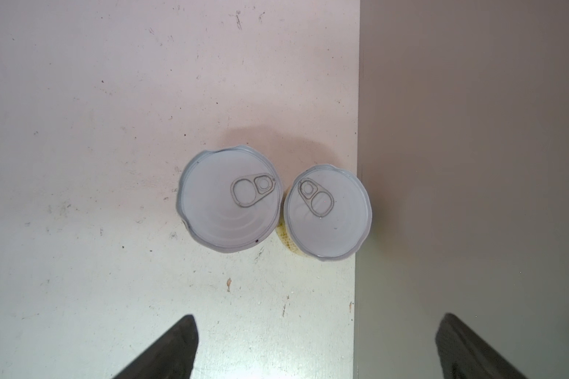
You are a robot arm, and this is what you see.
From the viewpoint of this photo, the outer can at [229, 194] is 18.0 cm away.
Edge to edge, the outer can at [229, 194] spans 7.4 cm.
